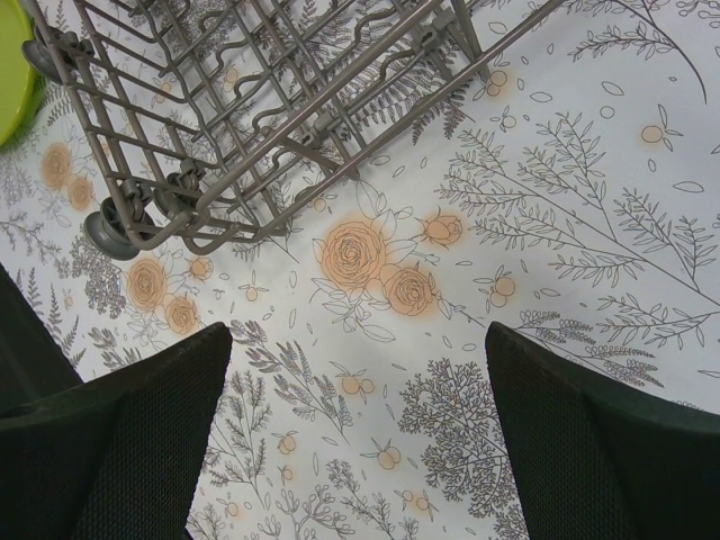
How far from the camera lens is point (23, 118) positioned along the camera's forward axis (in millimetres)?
378

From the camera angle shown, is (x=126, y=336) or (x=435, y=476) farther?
(x=126, y=336)

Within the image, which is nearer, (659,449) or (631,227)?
(659,449)

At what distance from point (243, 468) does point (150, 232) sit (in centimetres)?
17.4

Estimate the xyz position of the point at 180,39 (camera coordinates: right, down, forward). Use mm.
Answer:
(-126, -165, 307)

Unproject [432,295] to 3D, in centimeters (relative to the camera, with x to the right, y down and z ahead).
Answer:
(4.0, 1.1, 24.5)

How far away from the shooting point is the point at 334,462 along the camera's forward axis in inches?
10.61

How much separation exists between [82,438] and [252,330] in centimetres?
22.4

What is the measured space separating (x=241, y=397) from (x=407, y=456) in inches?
4.67

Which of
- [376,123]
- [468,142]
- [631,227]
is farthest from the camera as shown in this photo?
[376,123]

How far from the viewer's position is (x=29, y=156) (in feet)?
1.276

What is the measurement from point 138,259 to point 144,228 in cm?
14.3

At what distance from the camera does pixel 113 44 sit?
279mm

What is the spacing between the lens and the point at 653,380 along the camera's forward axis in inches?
8.02

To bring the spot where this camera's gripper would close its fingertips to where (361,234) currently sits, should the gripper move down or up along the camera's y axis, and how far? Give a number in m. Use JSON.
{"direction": "up", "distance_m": 0.043}

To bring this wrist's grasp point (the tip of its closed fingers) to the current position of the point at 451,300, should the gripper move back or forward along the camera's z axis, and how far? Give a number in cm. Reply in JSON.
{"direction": "forward", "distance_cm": 9.2}

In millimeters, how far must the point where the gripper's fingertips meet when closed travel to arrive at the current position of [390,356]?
111

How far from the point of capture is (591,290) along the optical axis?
21.4cm

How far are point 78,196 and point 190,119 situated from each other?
13.1cm

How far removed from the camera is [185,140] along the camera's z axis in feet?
1.039

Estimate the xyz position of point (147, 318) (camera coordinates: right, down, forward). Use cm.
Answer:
(-16.0, 3.3, 33.2)

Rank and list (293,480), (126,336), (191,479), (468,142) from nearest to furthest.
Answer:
(191,479) → (468,142) → (293,480) → (126,336)

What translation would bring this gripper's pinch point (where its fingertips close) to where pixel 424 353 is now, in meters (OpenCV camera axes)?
(0.037, 0.025, 0.098)

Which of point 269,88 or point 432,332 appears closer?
point 432,332

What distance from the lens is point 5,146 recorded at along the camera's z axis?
403mm

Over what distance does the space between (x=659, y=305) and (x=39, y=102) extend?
48.5cm

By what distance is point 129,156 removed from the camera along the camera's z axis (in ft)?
1.110
